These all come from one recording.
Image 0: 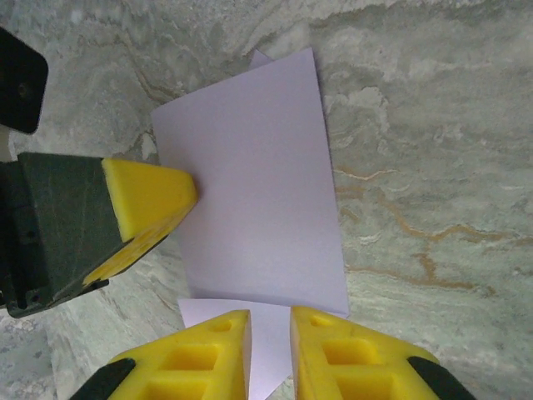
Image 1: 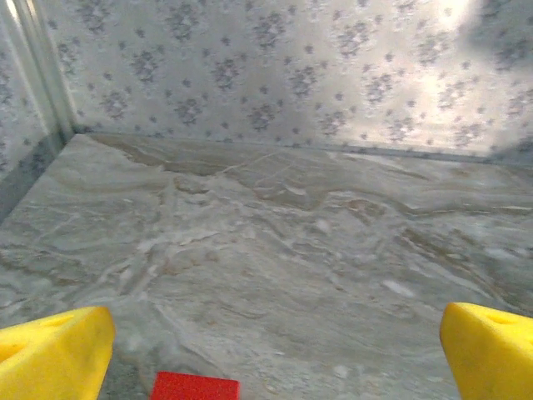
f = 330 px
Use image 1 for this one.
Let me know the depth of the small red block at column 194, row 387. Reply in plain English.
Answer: From the lens, the small red block at column 194, row 387 is about 22.9cm away.
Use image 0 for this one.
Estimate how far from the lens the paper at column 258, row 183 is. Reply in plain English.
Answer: The camera is separated from the paper at column 258, row 183 by 15.3cm.
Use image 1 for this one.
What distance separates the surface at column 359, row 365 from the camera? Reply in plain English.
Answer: The image puts the surface at column 359, row 365 at a depth of 28.1cm.
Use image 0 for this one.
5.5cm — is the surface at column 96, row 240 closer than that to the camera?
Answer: No.
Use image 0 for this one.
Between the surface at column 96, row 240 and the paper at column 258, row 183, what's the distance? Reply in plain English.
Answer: Going straight from the surface at column 96, row 240 to the paper at column 258, row 183 covers 7.2cm.
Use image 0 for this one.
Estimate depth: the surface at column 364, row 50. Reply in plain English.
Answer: The estimated depth of the surface at column 364, row 50 from the camera is 10.9cm.
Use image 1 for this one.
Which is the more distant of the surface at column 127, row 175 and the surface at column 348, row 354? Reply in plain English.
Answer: Between the surface at column 127, row 175 and the surface at column 348, row 354, the object deeper in the scene is the surface at column 127, row 175.
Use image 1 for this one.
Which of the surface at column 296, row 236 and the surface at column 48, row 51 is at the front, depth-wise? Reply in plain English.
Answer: Of the surface at column 296, row 236 and the surface at column 48, row 51, the one in front from the camera's view is the surface at column 296, row 236.
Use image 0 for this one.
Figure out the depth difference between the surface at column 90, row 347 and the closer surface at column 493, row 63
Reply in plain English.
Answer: Measured from the camera, the surface at column 90, row 347 sits behind the surface at column 493, row 63 by 30.7cm.
